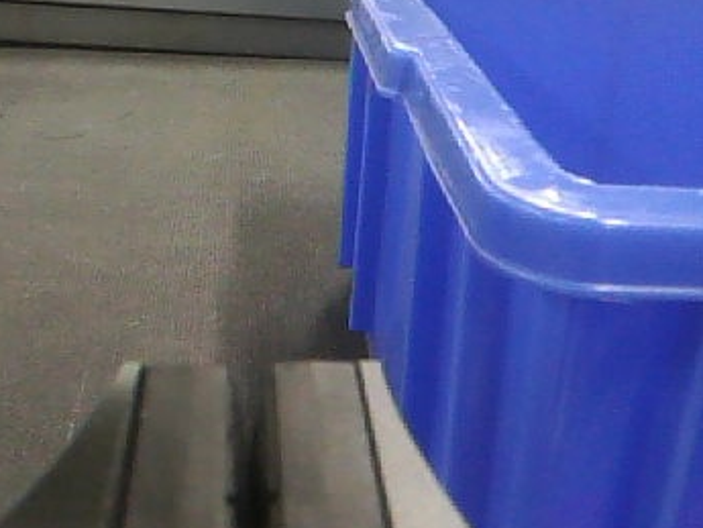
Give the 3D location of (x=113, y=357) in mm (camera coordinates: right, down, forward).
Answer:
(-106, 42, 448)

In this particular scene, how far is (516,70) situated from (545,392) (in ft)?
1.026

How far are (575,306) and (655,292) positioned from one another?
0.056ft

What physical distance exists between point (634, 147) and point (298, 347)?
0.199 metres

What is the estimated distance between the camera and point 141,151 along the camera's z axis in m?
0.697

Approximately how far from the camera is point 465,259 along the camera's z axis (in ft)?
0.806

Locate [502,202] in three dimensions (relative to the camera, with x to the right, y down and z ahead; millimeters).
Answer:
(28, -12, 192)

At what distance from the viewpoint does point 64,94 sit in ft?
2.628

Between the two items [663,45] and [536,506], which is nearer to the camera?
[536,506]

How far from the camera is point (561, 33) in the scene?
0.496m

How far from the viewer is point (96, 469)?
8.9 cm

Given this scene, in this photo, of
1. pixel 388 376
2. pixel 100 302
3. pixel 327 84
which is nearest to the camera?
pixel 388 376

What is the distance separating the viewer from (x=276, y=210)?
62.4 cm

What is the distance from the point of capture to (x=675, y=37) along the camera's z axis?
0.504 meters

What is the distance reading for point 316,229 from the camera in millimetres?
603

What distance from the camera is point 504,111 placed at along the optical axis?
24.0 centimetres

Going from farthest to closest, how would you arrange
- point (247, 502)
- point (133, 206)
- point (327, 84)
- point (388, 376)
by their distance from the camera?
1. point (327, 84)
2. point (133, 206)
3. point (388, 376)
4. point (247, 502)

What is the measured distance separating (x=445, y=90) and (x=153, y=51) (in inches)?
28.95

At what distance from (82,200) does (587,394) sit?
0.456 m

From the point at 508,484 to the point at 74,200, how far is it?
43.3cm

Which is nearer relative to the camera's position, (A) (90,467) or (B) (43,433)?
(A) (90,467)

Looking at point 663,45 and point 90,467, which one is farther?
point 663,45

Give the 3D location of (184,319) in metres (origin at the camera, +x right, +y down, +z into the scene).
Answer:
(-0.081, 0.027, 0.487)
